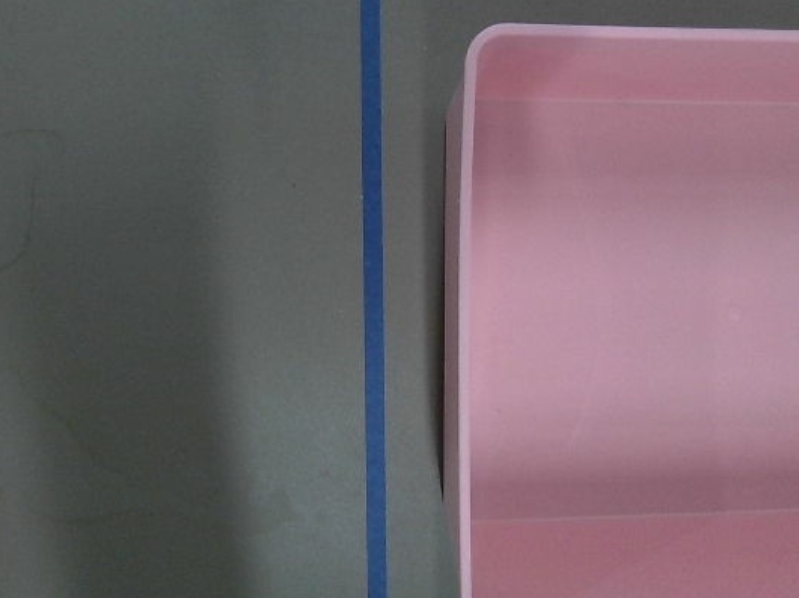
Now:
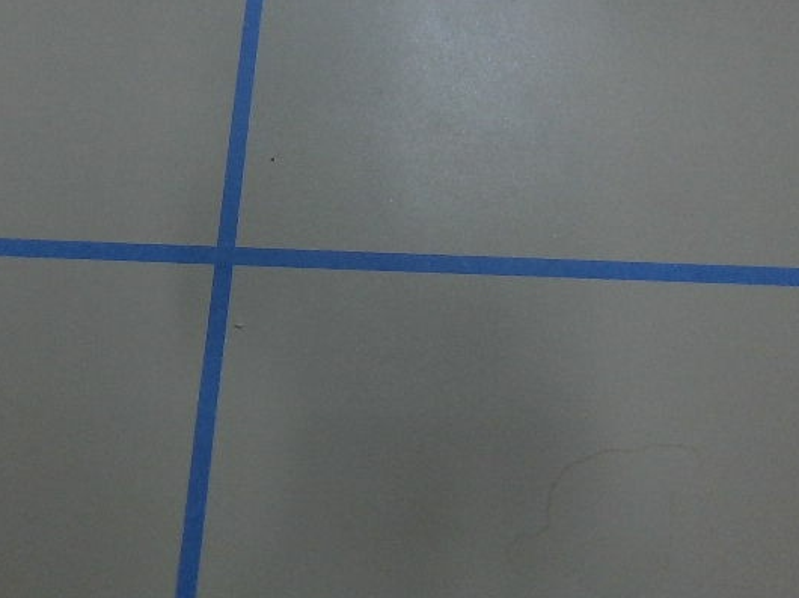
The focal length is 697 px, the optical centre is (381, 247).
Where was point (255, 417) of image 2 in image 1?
out of view
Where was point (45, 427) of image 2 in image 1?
out of view
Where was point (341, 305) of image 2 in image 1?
out of view
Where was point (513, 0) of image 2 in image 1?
out of view
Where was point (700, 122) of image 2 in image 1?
out of view
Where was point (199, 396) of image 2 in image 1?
out of view
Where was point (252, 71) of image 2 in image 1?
out of view
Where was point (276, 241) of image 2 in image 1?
out of view
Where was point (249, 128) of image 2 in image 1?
out of view
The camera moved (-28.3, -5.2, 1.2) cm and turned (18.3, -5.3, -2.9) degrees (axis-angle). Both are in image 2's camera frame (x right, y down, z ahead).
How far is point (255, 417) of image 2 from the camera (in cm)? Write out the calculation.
Same point in image 1: out of view, so can't triangulate
Depth by eye ≈ 35.5 cm
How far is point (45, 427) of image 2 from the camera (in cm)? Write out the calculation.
Same point in image 1: out of view, so can't triangulate
Depth by eye ≈ 35.6 cm
